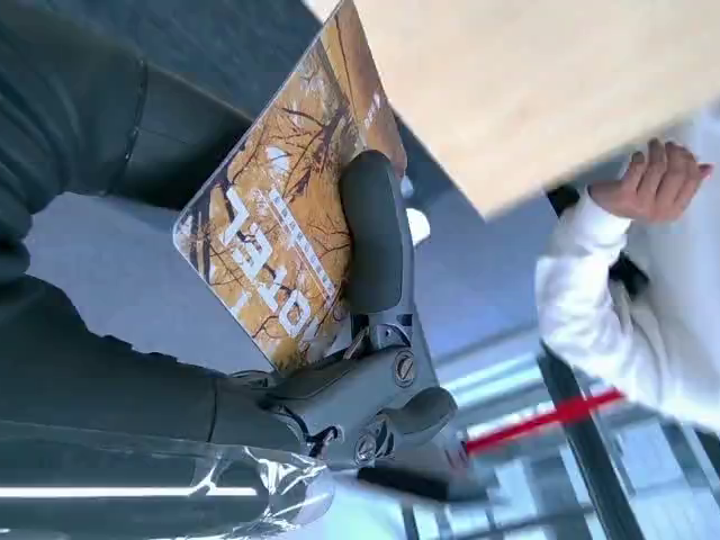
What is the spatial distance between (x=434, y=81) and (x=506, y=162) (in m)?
0.143

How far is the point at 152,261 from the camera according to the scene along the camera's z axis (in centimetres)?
163.6

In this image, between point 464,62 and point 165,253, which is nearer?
point 464,62

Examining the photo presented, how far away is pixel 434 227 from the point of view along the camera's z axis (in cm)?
178.9

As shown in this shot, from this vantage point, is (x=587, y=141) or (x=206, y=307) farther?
(x=206, y=307)

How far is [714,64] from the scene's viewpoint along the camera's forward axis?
43.9cm

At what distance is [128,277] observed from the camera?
1679mm

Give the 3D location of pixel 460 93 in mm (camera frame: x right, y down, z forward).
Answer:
(85, -149, 410)

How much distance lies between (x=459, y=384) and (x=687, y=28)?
318.2 cm

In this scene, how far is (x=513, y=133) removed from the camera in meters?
0.463

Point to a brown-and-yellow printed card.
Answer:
(267, 242)

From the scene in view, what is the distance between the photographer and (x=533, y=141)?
0.477 m

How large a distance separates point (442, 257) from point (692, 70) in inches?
60.28

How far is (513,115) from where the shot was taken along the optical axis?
1.452 feet

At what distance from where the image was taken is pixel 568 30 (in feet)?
1.238

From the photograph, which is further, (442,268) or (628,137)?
(442,268)

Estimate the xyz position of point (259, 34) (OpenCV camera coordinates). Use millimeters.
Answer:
(-220, -518, 1070)

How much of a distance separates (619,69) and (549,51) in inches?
3.18
